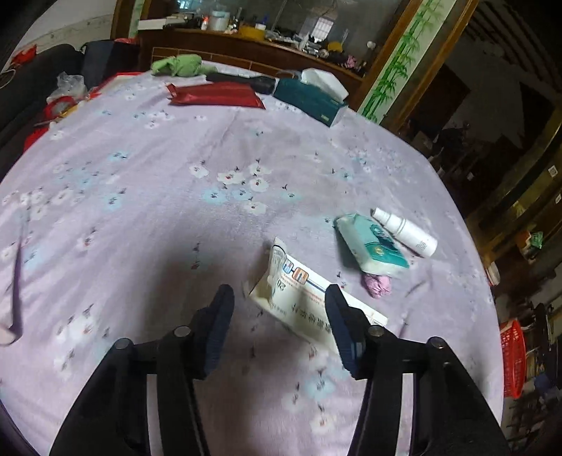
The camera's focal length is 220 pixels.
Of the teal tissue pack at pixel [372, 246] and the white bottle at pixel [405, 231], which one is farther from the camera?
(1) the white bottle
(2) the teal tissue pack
1
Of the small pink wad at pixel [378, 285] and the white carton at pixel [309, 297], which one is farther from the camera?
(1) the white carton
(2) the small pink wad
2
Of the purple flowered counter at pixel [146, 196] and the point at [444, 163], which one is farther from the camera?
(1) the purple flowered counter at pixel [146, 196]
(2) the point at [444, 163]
2
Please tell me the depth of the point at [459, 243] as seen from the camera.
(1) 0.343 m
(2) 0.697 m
1
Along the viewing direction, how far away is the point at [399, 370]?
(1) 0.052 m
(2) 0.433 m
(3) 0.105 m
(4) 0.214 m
1
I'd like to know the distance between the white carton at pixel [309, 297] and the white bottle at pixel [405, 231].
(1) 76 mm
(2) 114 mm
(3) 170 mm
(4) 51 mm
3
